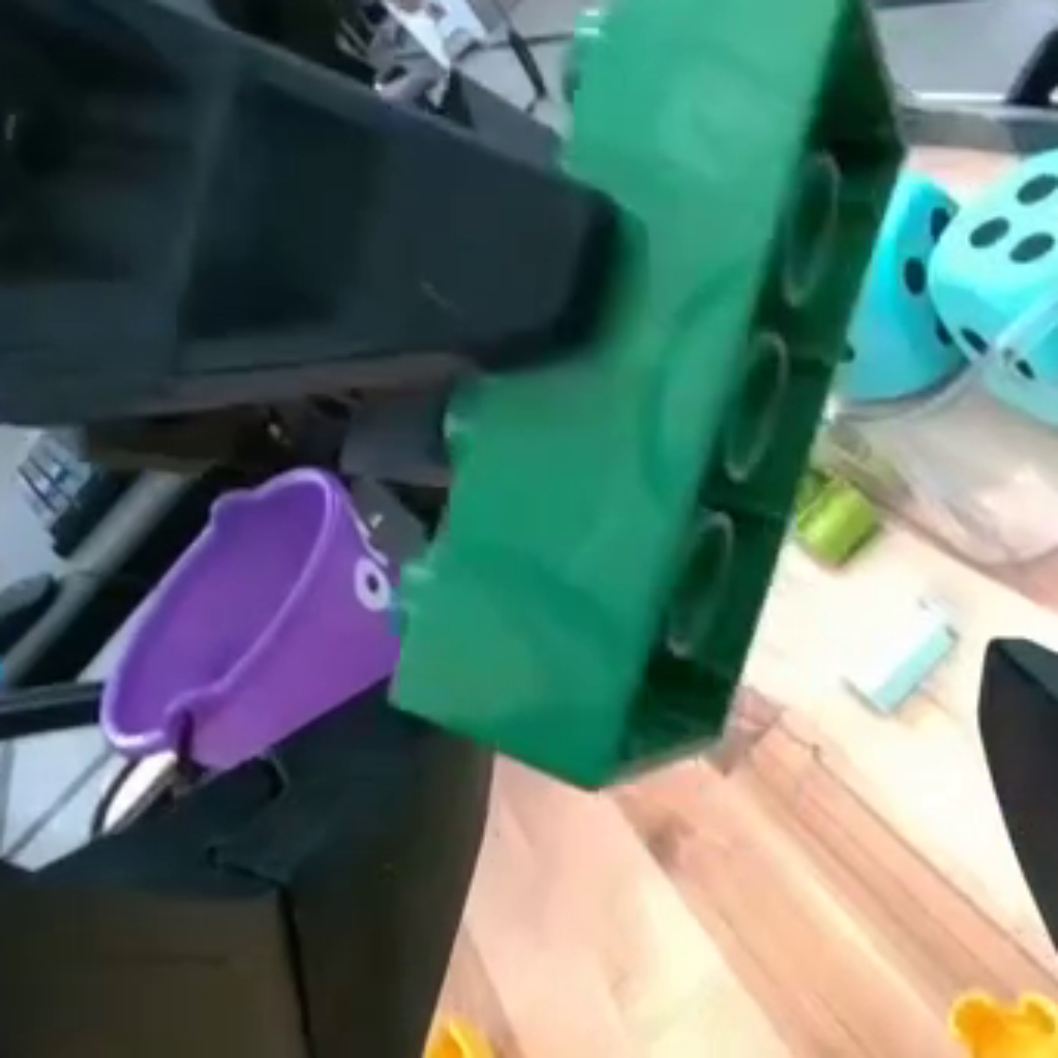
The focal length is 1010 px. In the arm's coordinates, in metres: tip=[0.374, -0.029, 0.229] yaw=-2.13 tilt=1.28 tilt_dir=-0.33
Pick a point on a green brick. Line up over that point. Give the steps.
Green brick: pixel (581, 594)
Spot straight below the gripper: (746, 674)
Gap right in the picture ~ 0.005 m (measured parallel to the ground, though from here the point appears left of the landing spot)
Gap up in the picture ~ -0.018 m (measured parallel to the ground, though from here the point appears above the landing spot)
Picture right, in the arm's axes = (cos(yaw), sin(yaw)) = (cos(-2.13), sin(-2.13)) = (-0.531, -0.848)
Picture up, in the arm's axes = (-sin(yaw), cos(yaw)) = (0.848, -0.531)
Move = gap right * picture right + gap up * picture up = 0.005 * (-0.531, -0.848) + (-0.018) * (0.848, -0.531) = (-0.018, 0.005) m
Target = tip + move = (0.374, -0.029) + (-0.018, 0.005) = (0.356, -0.024) m
Distance to move = sqrt((-0.018)**2 + 0.005**2) = 0.019 m
Lined up before the move (within 0.02 m)? 0.019 < 0.02, so yes
